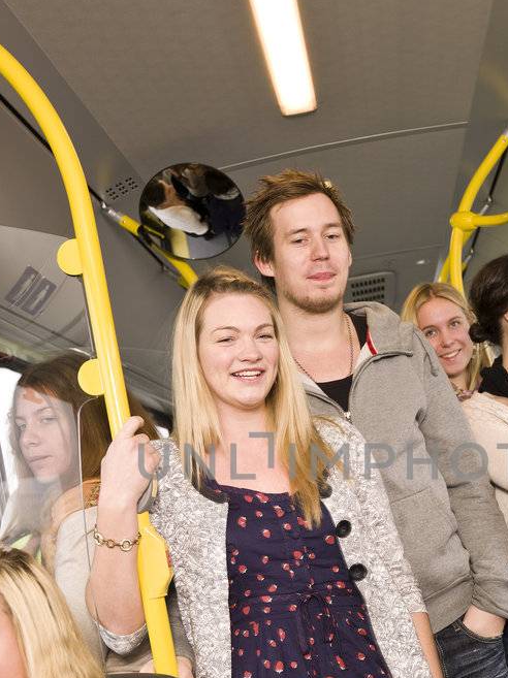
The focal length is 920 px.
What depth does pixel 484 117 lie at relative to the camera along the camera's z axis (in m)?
4.17

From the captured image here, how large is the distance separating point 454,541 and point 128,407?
887mm

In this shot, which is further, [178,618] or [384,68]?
[384,68]

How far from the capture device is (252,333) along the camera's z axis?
6.76 ft

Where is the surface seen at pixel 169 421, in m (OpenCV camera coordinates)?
(-0.22, 0.23, 2.52)

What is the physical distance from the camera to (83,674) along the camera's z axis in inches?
62.3

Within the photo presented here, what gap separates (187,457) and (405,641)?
619 millimetres

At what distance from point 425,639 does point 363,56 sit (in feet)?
7.69

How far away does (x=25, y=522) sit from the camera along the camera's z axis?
1992 millimetres

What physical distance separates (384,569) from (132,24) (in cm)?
203

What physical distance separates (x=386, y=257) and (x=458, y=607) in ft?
12.5

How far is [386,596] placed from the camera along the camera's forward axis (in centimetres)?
195

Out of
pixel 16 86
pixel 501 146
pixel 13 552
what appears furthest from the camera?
pixel 501 146

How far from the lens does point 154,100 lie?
361 cm

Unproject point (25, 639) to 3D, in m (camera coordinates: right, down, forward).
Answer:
(-0.39, 0.51, 1.58)

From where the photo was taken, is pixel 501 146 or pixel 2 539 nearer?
pixel 2 539

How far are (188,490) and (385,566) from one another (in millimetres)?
465

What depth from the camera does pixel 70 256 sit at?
215 cm

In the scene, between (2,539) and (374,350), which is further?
(374,350)

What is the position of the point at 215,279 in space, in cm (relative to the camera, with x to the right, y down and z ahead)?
(-8, -13, 215)

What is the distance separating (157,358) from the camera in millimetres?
2414

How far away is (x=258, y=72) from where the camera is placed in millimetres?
3573

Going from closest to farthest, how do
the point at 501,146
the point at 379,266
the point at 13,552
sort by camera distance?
the point at 13,552
the point at 501,146
the point at 379,266
